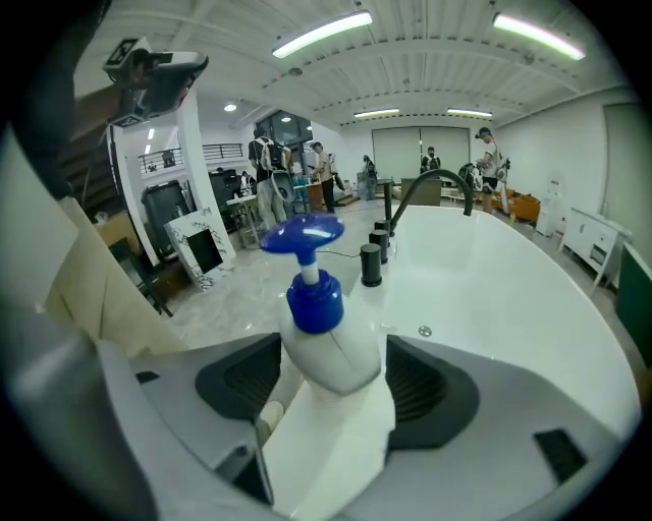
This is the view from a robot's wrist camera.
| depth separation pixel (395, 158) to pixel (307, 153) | 130 centimeters |
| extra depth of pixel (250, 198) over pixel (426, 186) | 45 centimeters |
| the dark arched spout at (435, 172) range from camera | 37 centimeters |
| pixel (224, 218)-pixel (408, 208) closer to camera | Pixel (408, 208) |
